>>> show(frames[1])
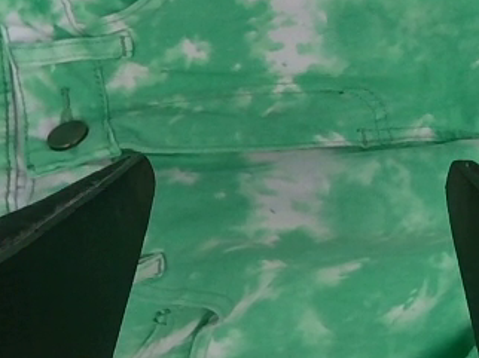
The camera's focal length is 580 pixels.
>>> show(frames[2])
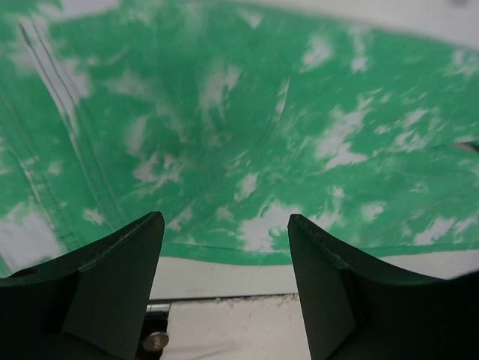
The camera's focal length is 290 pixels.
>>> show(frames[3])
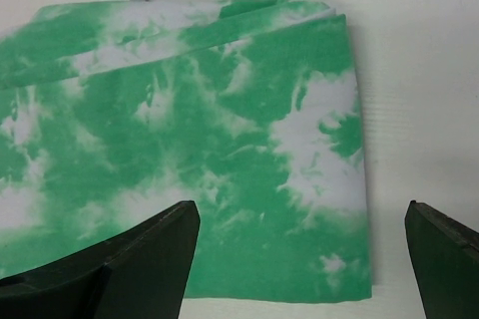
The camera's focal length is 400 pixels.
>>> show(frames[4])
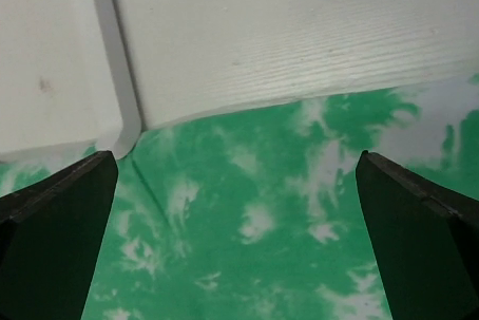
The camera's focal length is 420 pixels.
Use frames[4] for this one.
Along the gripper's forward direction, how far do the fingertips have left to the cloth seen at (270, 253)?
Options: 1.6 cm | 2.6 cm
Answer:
2.6 cm
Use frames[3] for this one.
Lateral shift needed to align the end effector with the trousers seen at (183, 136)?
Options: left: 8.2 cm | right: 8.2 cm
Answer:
left: 8.2 cm
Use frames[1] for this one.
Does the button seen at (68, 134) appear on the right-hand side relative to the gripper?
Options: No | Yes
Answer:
No
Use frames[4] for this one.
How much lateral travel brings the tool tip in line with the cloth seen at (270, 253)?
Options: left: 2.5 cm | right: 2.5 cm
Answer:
right: 2.5 cm
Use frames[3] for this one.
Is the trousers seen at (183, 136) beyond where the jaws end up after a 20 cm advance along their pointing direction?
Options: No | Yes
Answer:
No
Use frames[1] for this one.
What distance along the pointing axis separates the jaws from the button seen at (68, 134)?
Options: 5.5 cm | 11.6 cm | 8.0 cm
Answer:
8.0 cm
